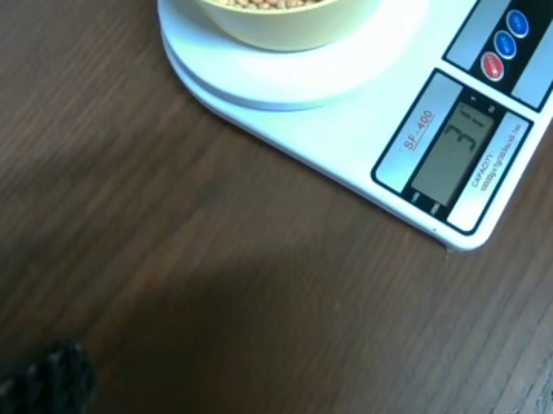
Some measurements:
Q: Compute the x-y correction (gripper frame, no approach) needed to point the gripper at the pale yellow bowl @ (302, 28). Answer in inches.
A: It's 0.4 inches left and 1.6 inches up.
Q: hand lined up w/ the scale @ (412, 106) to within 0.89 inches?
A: no
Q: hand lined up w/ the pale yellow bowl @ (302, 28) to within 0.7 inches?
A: no
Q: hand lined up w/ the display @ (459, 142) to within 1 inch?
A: no
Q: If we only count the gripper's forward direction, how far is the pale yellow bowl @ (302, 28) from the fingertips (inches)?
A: Around 6.0 inches forward.
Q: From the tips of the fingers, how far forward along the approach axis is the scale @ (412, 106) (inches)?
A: Looks like 6.7 inches.
